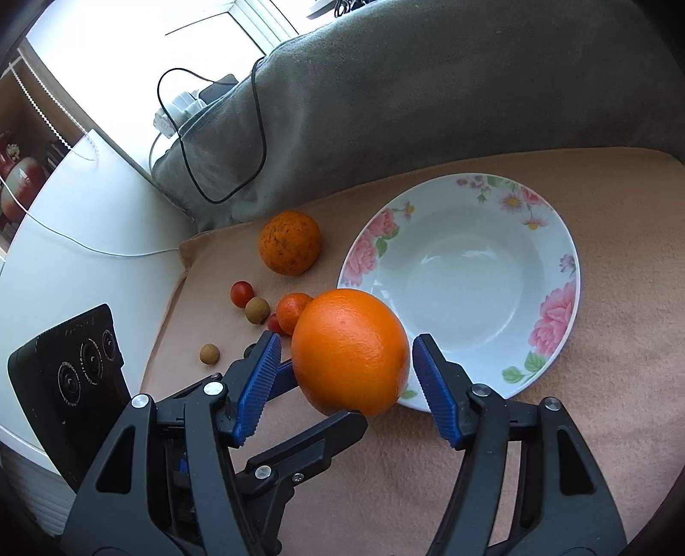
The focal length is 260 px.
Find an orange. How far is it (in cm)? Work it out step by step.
Position in the image: (291, 238)
Edges: (272, 270), (308, 215)
Span in the image = √((308 - 272)² + (270 - 215)²) = 66 px
Real span ≈ 6.9 cm
Distance = focal length × real span / span in the image = 260 × 6.9 / 66 = 27.2 cm
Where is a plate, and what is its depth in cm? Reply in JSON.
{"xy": [472, 259], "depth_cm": 18.7}
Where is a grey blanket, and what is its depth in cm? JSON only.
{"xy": [400, 85], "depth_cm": 17.6}
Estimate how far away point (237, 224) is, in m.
0.432
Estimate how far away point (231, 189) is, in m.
0.348
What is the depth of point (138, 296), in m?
0.392
